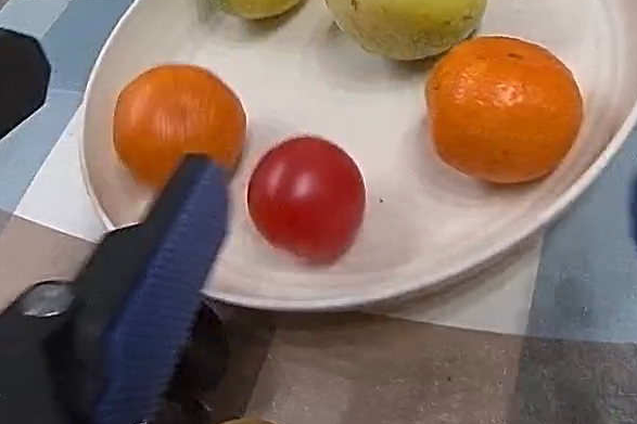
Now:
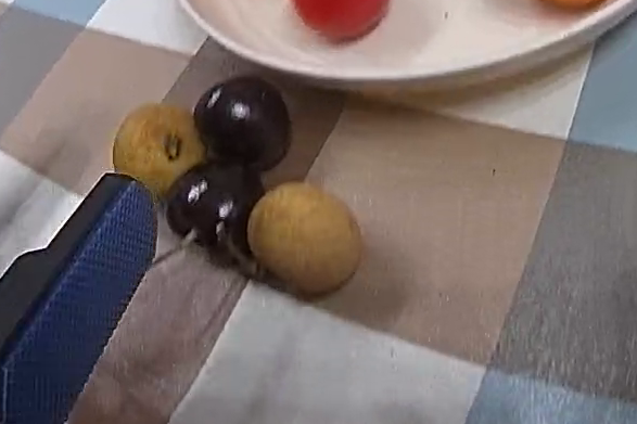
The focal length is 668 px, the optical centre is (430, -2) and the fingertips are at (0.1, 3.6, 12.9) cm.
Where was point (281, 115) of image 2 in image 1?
[215, 333]
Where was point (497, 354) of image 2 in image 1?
out of view
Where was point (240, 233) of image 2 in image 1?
out of view
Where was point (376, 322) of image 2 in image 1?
out of view
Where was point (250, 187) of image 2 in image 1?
[193, 419]
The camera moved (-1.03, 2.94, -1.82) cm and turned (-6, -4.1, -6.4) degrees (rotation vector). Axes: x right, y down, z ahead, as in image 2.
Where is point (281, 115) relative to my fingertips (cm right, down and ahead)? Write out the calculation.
Match in image 1: (215, 333)
Lens distortion: too large to triangulate
Estimated depth ~ 16.8 cm
Right of the camera = (x - centre x) * depth / focal length = (281 - 430) * 16.8 / 668 = -3.7 cm
Down from the camera = (y - centre y) * depth / focal length = (115 - (-2)) * 16.8 / 668 = 2.9 cm
Offset = (right, down, depth) - fingertips = (-3.7, 2.9, 16.8) - (0.1, 3.6, 12.9) = (-3.8, -0.7, 3.9) cm
Between the fingers? no
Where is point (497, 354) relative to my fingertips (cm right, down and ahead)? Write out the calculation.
Match in image 1: out of view, so can't triangulate
Estimated depth ~ 12.4 cm
Right of the camera ~ 1.4 cm
Down from the camera ~ 7.4 cm
Offset = (right, down, depth) - fingertips = (1.4, 7.4, 12.4) - (0.1, 3.6, 12.9) = (1.3, 3.8, -0.5) cm
Between the fingers? no
